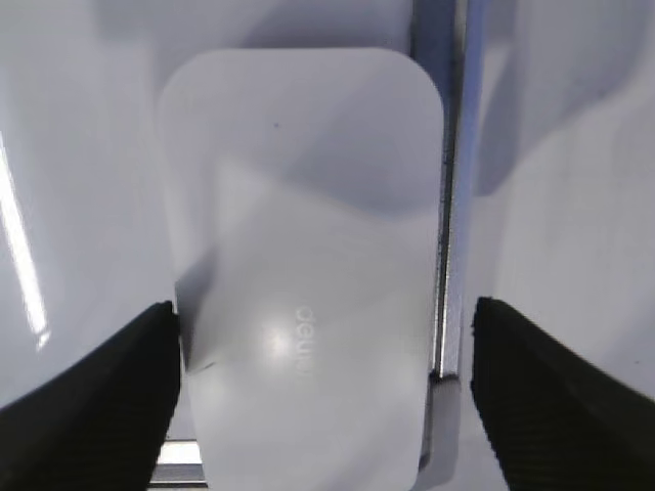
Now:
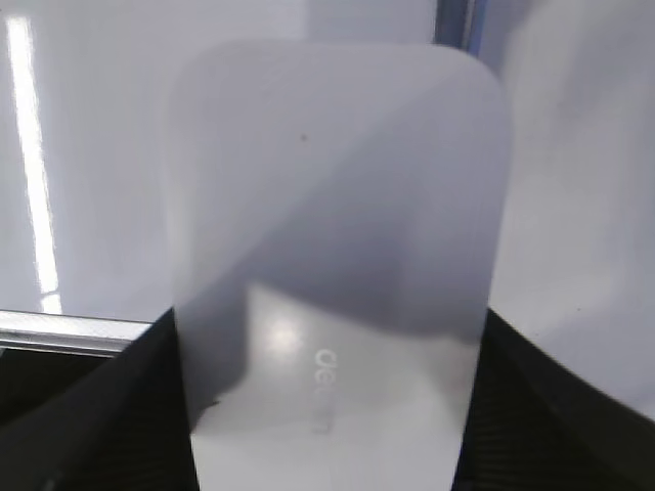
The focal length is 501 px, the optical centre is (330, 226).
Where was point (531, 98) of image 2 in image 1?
[553, 91]
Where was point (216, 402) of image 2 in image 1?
moved
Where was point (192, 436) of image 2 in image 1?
moved
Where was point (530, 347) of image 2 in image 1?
on the gripper
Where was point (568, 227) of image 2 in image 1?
[614, 260]
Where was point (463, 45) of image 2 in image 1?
[450, 24]
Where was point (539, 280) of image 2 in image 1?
[580, 331]
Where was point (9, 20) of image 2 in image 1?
out of view
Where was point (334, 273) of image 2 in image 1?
out of view
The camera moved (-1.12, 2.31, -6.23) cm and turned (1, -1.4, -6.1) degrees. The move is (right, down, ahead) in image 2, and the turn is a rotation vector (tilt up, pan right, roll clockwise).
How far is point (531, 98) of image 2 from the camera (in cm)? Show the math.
In image 1: (553, 91)
Lens distortion: small
Corrected for the turn = (553, 91) rotated by (-1, 1.4, 6.1) degrees = (580, 124)
Parallax in x = 580 - 531 = 49 px
Pixels from centre = 580 - 330 = 250 px
Depth = (focal length * move right - pixels from centre * move ahead) / parallax = (501 * (-1.12) - 250 * (-6.23)) / 49 = (-561.12 - (-1557.5)) / 49 = 996.38 / 49 = 20.3 cm
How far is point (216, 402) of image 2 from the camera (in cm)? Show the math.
In image 1: it moved, so can't triangulate
Depth ~ 10.5 cm
